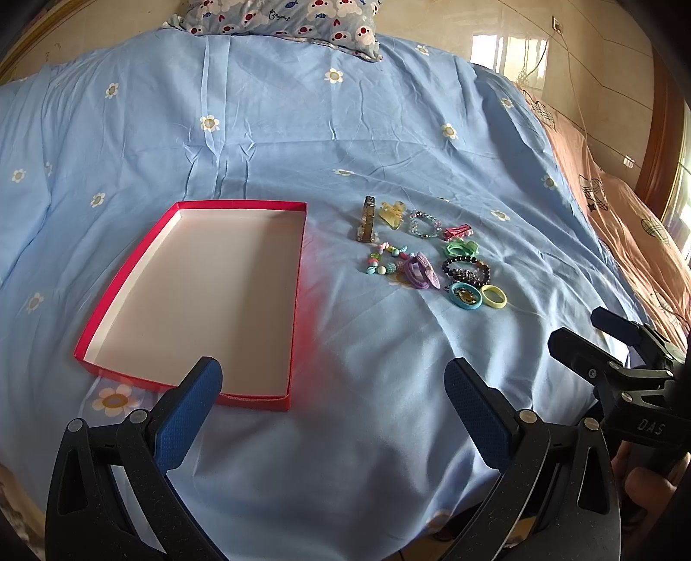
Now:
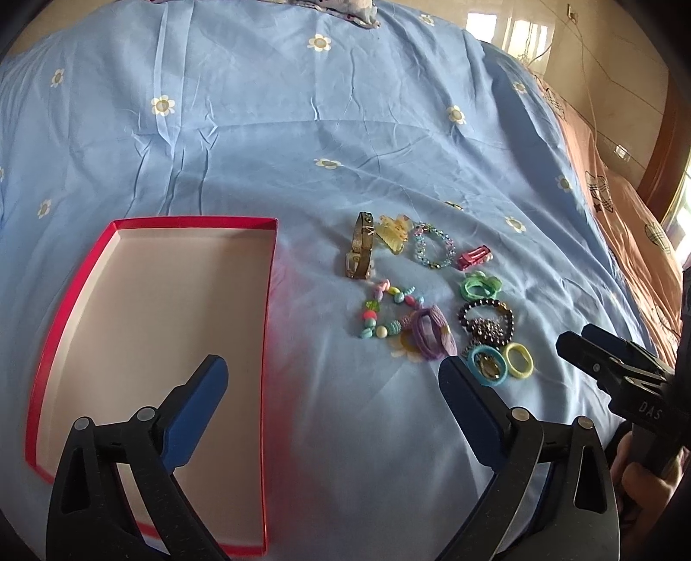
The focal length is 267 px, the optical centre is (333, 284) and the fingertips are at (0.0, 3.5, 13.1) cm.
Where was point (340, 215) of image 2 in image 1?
[353, 204]
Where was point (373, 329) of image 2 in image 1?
[376, 268]
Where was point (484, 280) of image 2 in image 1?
[464, 244]
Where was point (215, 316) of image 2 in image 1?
[261, 261]
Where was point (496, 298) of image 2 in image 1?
[474, 257]
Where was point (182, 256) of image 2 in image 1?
[235, 227]
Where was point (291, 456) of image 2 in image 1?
[314, 337]
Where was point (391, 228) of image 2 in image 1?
[390, 210]
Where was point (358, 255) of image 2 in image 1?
[364, 223]
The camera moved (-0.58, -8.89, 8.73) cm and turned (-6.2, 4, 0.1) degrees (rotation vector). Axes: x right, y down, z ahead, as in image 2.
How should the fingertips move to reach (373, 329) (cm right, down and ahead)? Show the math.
Match in image 1: (376, 268)
Lens distortion: small
Without the rotation = (376, 268) rotated by (6.2, -4, -0.1) degrees = (357, 239)
Shift in y = 239 - 329 = -90 px
Pixels from centre = 239 - 284 = -45 px
Depth = (focal length · move down - pixels from centre · move ahead) / shift = (267 · (-8.89) - (-45) · 8.73) / (-90) = (-2373.63 - (-392.85)) / (-90) = -1980.78 / (-90) = 22.0 cm
Right of the camera = (x - centre x) · depth / focal length = (373 - 333) · 22.0 / 267 = 3.3 cm
Down from the camera = (y - centre y) · depth / focal length = (329 - 284) · 22.0 / 267 = 3.7 cm
Offset = (right, down, depth) - fingertips = (3.3, 3.7, 22.0) - (0.0, 3.5, 13.1) = (3.3, 0.2, 8.9) cm
Would closing now pinch that exact spot? no
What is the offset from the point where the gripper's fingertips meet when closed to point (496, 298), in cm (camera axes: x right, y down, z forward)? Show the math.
Match in image 1: (474, 257)
Lens distortion: too large to triangulate
Depth ≈ 25.6 cm
Right of the camera ≈ 18.0 cm
Down from the camera ≈ 1.6 cm
Offset = (right, down, depth) - fingertips = (18.0, 1.6, 25.6) - (0.0, 3.5, 13.1) = (18.0, -1.9, 12.5) cm
Would closing now pinch that exact spot? no
